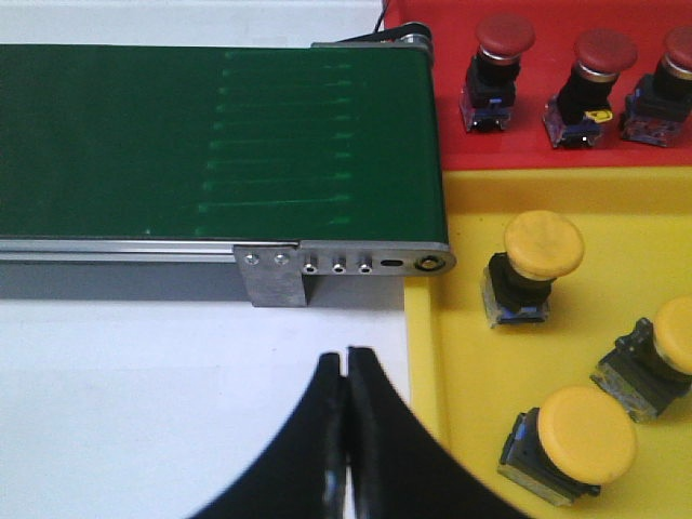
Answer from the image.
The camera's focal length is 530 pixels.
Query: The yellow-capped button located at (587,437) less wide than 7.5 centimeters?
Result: Yes
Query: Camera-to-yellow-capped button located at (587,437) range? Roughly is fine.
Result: 21 centimeters
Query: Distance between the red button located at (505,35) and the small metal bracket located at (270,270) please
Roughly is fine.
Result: 21 centimeters
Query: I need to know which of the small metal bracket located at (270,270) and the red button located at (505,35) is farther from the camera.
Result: The red button
